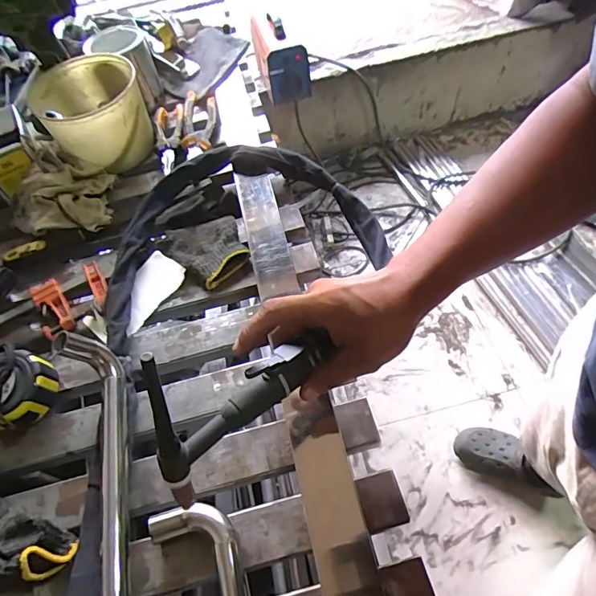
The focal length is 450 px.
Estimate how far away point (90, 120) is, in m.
0.651
